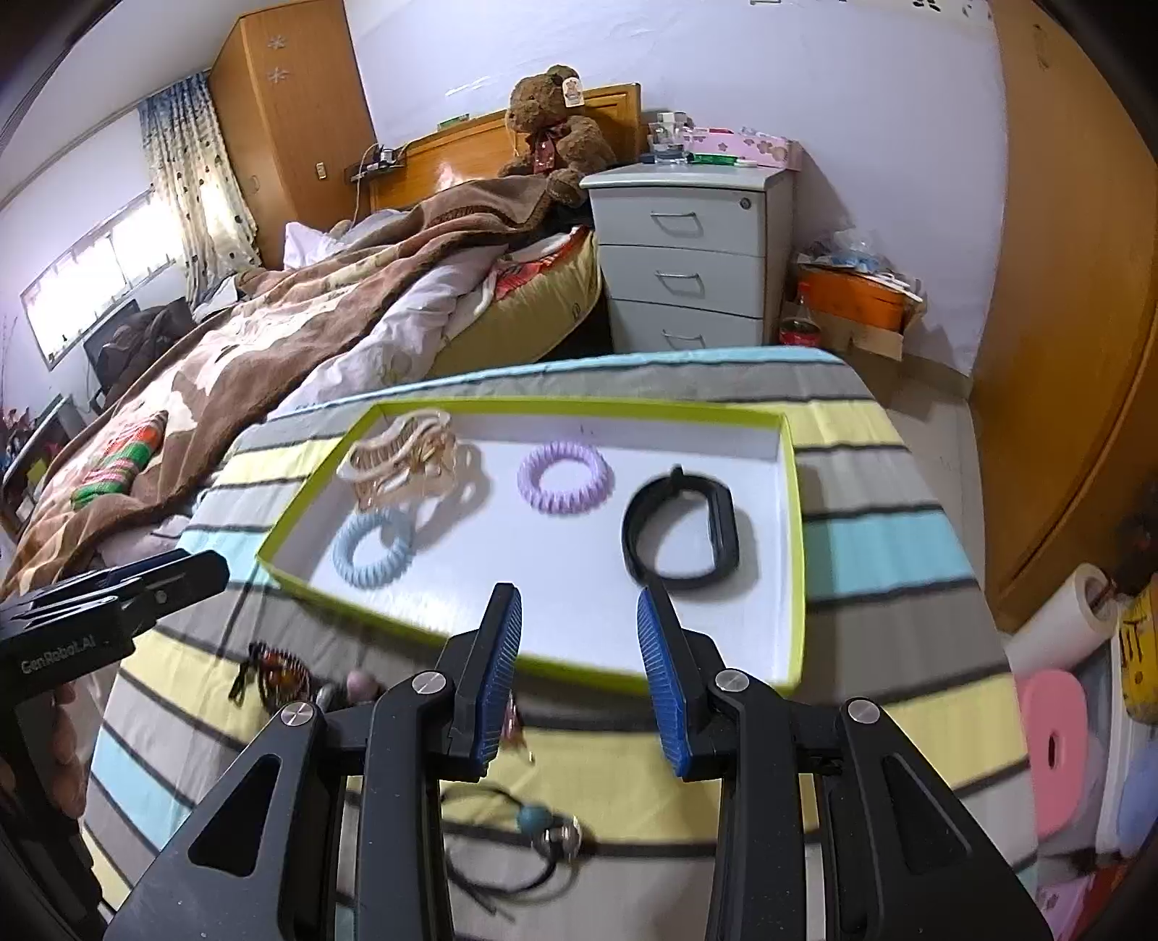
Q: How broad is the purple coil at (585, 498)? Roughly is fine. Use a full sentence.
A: The purple coil at (585, 498) measures 5 centimetres across.
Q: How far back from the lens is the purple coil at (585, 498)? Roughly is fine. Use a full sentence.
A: In camera coordinates, the purple coil at (585, 498) has a depth of 24 centimetres.
